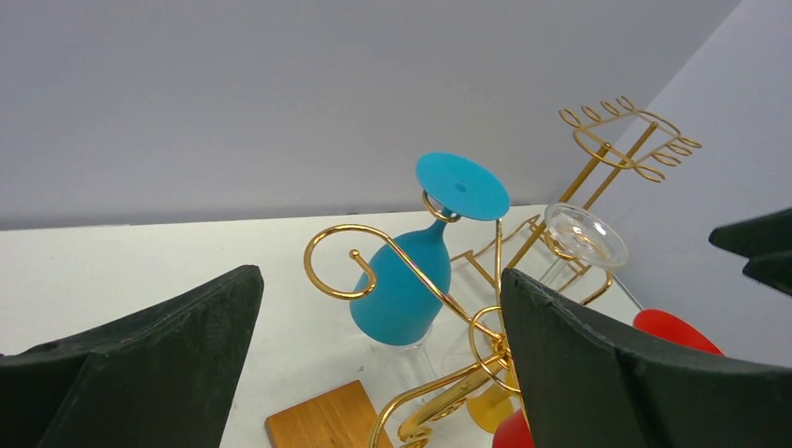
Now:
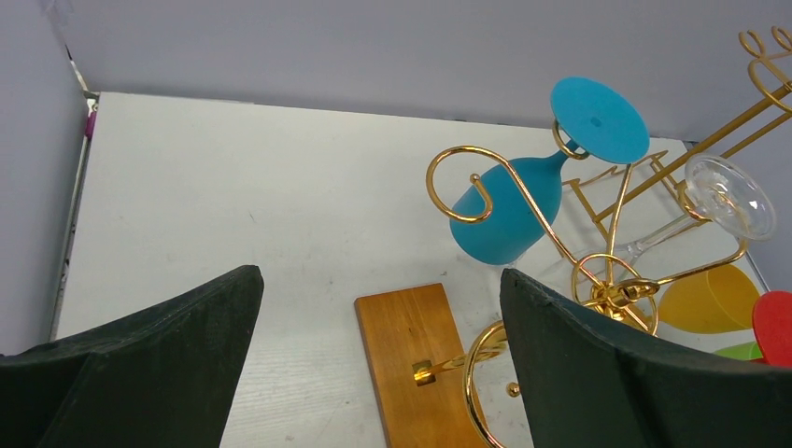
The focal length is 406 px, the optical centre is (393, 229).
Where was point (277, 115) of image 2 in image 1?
[156, 233]
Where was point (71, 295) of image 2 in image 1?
out of view
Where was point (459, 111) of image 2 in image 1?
[349, 205]
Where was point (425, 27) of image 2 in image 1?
[301, 132]
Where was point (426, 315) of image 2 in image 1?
[347, 419]
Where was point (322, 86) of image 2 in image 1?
[204, 198]
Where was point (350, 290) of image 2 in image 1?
[258, 411]
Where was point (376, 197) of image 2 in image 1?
[276, 301]
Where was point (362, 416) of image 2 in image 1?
out of view
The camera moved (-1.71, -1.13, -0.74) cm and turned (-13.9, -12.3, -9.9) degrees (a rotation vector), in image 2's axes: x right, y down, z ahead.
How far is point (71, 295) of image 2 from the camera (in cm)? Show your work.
In image 1: out of view, so can't triangulate
Depth by eye ≈ 42.9 cm
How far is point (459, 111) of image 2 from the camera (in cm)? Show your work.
In image 1: (349, 205)
Lens distortion: small
With the camera's turn undone = (349, 205) rotated by (13.9, 12.3, 9.9) degrees = (450, 103)
Shift in x = 450 − 459 = -9 px, too small to triangulate
Depth by eye ≈ 70.8 cm
